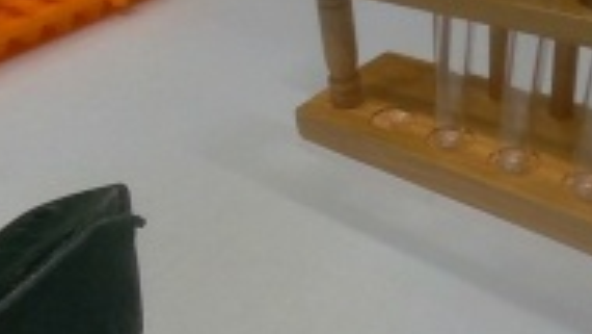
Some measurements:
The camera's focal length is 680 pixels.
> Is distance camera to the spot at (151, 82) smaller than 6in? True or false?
false
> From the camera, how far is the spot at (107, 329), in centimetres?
I'd say 8.0cm.
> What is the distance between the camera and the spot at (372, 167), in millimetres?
Somewhere near 287mm.
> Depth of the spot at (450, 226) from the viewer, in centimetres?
The spot at (450, 226) sits about 24.8cm away.
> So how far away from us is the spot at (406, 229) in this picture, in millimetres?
It's roughly 252mm from the lens.
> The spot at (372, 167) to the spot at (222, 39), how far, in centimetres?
The distance is about 17.2cm.
